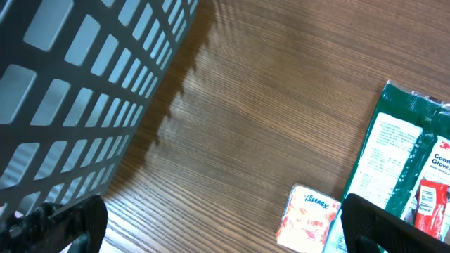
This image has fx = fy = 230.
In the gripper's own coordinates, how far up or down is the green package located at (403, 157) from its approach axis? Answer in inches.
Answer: down: 3.2 in
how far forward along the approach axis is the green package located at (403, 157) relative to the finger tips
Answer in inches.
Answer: 6.4 in
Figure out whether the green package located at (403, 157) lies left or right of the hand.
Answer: right
